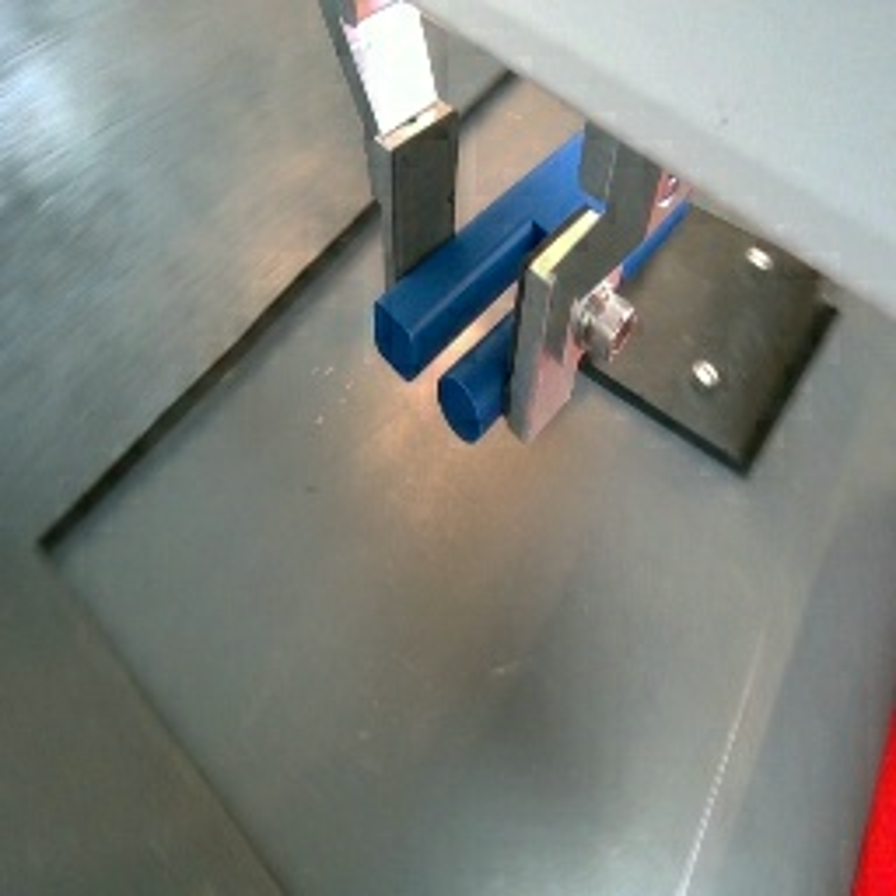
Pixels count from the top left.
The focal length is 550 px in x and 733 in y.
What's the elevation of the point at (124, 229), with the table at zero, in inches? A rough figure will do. 2 inches.
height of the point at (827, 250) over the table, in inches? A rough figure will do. 6 inches.
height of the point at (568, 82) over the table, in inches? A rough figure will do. 6 inches.
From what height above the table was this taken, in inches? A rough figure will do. 8 inches.
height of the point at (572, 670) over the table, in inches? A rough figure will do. 0 inches.
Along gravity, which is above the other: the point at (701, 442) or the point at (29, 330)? The point at (29, 330).
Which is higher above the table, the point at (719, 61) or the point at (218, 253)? The point at (719, 61).
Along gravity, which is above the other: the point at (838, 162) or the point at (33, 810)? The point at (838, 162).
